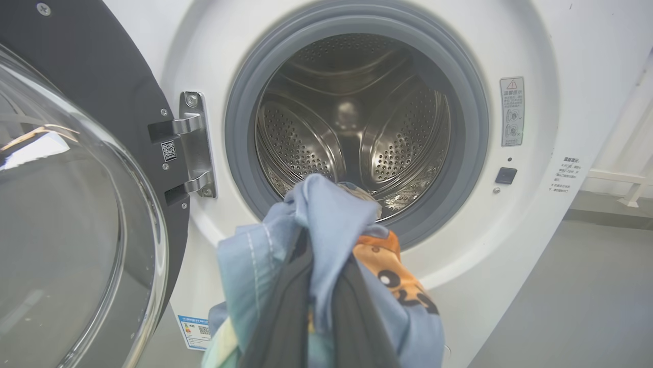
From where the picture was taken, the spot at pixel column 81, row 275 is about 0.229 m away.
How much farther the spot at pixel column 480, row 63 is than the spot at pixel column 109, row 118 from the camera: 0.068 m.
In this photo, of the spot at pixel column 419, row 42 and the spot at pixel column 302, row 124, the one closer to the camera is the spot at pixel column 419, row 42.
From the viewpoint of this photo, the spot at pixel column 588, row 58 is 0.244 m away.
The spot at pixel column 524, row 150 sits 0.308 m from the camera.
